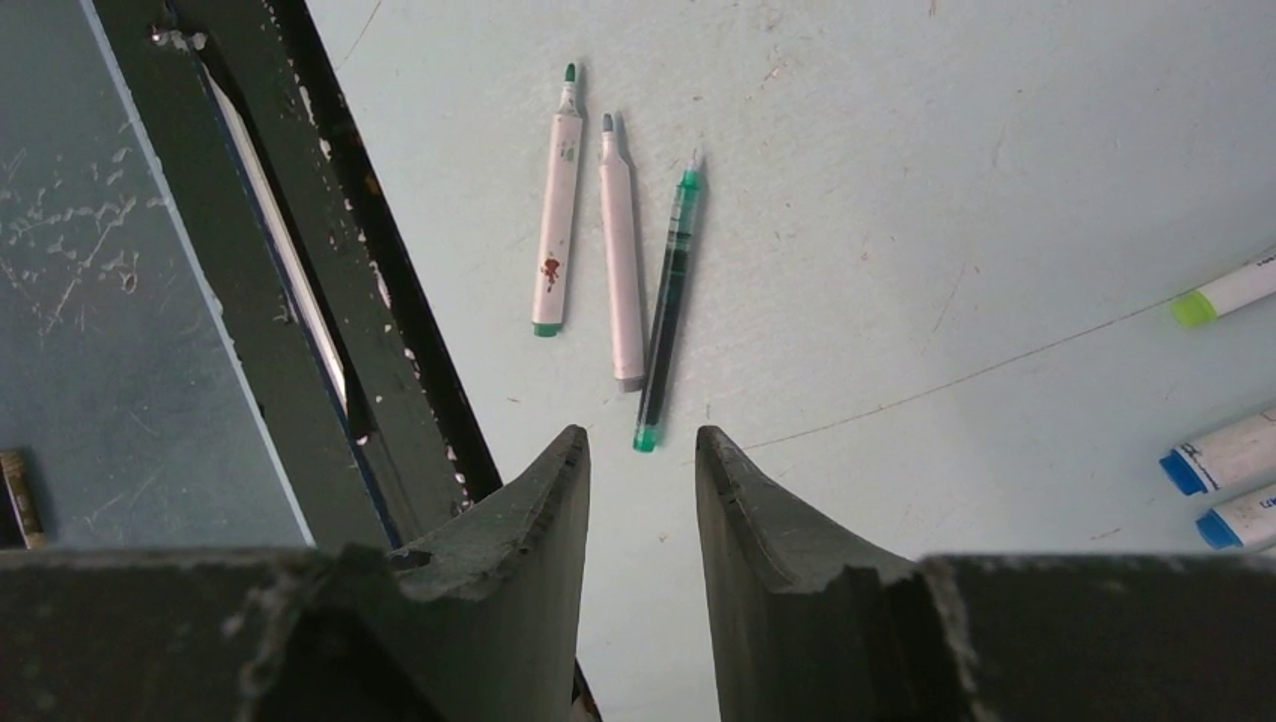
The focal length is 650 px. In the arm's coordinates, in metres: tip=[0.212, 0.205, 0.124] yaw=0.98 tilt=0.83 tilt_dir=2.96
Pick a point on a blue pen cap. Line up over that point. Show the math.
Blue pen cap: pixel (1180, 473)
Going straight down, the gripper lands at: (762, 366)
Error right in the picture ~ 0.133 m
Error up in the picture ~ -0.025 m
Picture right, in the arm's axes = (cos(yaw), sin(yaw)) = (cos(0.98), sin(0.98)) = (0.557, 0.830)
Picture up, in the arm's axes = (-sin(yaw), cos(yaw)) = (-0.830, 0.557)
Move = error right * picture right + error up * picture up = 0.133 * (0.557, 0.830) + (-0.025) * (-0.830, 0.557) = (0.095, 0.096) m
Goal = tip + move = (0.212, 0.205) + (0.095, 0.096) = (0.307, 0.301) m
Distance to move = sqrt(0.095**2 + 0.096**2) = 0.135 m
Lined up before the move (within 0.02 m)? 0.135 >= 0.02, so no
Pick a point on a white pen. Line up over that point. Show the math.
White pen: pixel (565, 136)
Going straight down, the gripper lands at: (762, 366)
Error right in the picture ~ -0.080 m
Error up in the picture ~ 0.092 m
Picture right, in the arm's axes = (cos(yaw), sin(yaw)) = (cos(0.98), sin(0.98)) = (0.557, 0.830)
Picture up, in the arm's axes = (-sin(yaw), cos(yaw)) = (-0.830, 0.557)
Move = error right * picture right + error up * picture up = -0.080 * (0.557, 0.830) + 0.092 * (-0.830, 0.557) = (-0.121, -0.015) m
Goal = tip + move = (0.212, 0.205) + (-0.121, -0.015) = (0.091, 0.190) m
Distance to move = sqrt((-0.121)**2 + (-0.015)**2) = 0.122 m
Lined up before the move (within 0.02 m)? 0.122 >= 0.02, so no
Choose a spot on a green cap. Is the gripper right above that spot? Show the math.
Green cap: pixel (1193, 312)
Going straight down, the gripper lands at: (762, 366)
Error right in the picture ~ 0.133 m
Error up in the picture ~ 0.025 m
Picture right, in the arm's axes = (cos(yaw), sin(yaw)) = (cos(0.98), sin(0.98)) = (0.557, 0.830)
Picture up, in the arm's axes = (-sin(yaw), cos(yaw)) = (-0.830, 0.557)
Move = error right * picture right + error up * picture up = 0.133 * (0.557, 0.830) + 0.025 * (-0.830, 0.557) = (0.053, 0.124) m
Goal = tip + move = (0.212, 0.205) + (0.053, 0.124) = (0.265, 0.329) m
Distance to move = sqrt(0.053**2 + 0.124**2) = 0.135 m
Lined up (within 0.02 m)? 0.135 >= 0.02, so no
